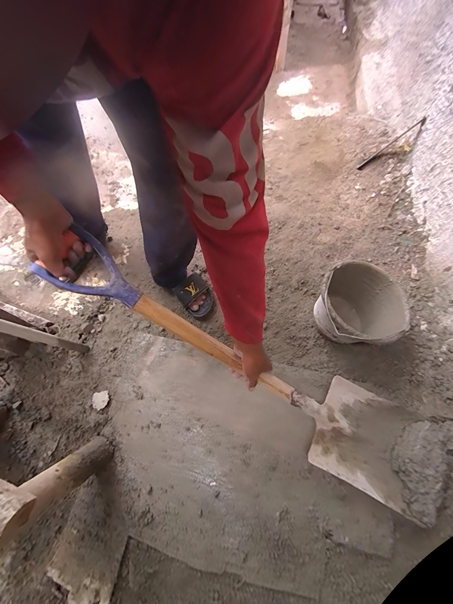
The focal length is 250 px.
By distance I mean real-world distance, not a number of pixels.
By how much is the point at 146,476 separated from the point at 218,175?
72.3 centimetres

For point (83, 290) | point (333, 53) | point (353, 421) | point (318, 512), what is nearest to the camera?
point (83, 290)

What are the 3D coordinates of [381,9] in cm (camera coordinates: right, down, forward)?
(89.4, -168.0, 144.4)

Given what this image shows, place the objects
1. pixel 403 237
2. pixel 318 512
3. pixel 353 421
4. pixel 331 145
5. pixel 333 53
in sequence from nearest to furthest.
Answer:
pixel 318 512 < pixel 353 421 < pixel 403 237 < pixel 331 145 < pixel 333 53

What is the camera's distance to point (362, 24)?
1588 millimetres

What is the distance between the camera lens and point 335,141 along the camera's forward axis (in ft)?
3.961

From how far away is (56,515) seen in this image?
0.622 metres

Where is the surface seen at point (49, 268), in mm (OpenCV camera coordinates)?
(-293, -56, 415)

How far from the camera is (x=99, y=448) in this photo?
0.630 meters

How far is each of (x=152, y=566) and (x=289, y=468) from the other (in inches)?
14.88

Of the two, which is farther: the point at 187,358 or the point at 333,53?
the point at 333,53

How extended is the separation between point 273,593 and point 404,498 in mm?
361

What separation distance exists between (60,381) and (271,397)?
2.080 ft

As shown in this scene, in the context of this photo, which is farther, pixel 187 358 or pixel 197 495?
pixel 187 358

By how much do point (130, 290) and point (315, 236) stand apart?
2.391ft

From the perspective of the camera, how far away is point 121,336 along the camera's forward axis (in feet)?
2.733

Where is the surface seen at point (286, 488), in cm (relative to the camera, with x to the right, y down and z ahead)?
(14.9, 46.1, 61.9)

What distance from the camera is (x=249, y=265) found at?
334mm

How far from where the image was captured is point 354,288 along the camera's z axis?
785 mm

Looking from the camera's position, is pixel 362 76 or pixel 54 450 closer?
pixel 54 450

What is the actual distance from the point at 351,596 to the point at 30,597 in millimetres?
704

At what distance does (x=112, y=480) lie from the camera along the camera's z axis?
2.095 ft

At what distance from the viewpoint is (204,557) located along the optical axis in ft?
1.866
